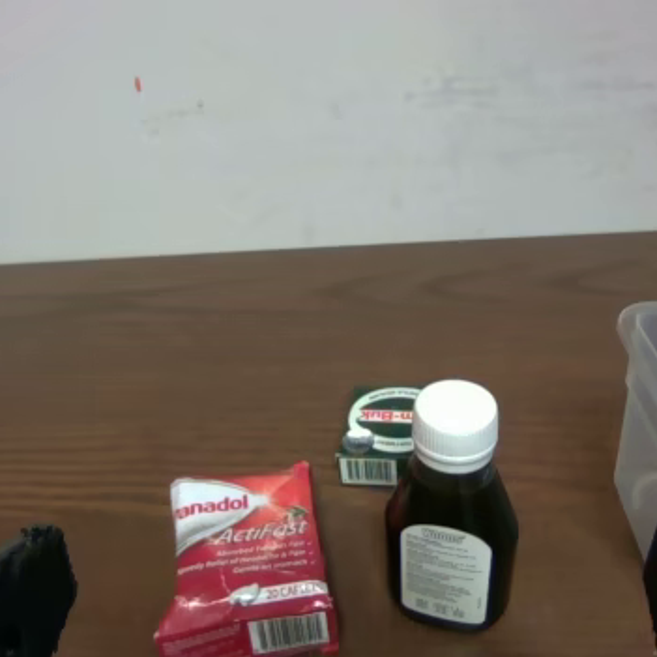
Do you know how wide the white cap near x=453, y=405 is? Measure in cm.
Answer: 2.9 cm.
